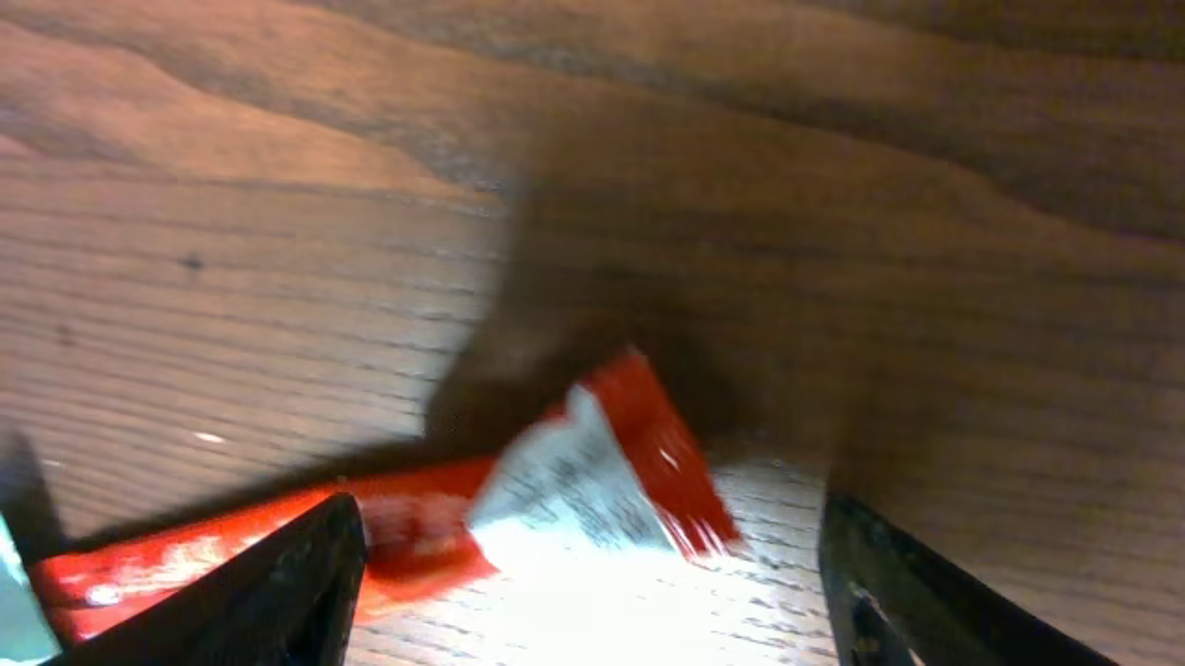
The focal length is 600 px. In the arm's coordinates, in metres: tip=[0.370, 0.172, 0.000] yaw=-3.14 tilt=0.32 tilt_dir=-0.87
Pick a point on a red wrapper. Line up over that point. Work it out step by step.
Red wrapper: at (595, 491)
Where the gripper would land: (585, 550)
Gap right in the picture ≈ 0.003 m
Gap up in the picture ≈ 0.013 m
Picture right, in the arm's axes = (cos(yaw), sin(yaw)) = (cos(-3.14), sin(-3.14)) = (-1.000, -0.002)
Picture up, in the arm's axes = (-sin(yaw), cos(yaw)) = (0.002, -1.000)
Move = gap right × picture right + gap up × picture up = 0.003 × (-1.000, -0.002) + 0.013 × (0.002, -1.000) = (-0.003, -0.013) m
Target = tip + move = (0.370, 0.172) + (-0.003, -0.013) = (0.367, 0.159) m
Length of the move = √((-0.003)² + (-0.013)²) = 0.013 m
Lined up already (within 0.02 m)? 0.013 < 0.02, so yes
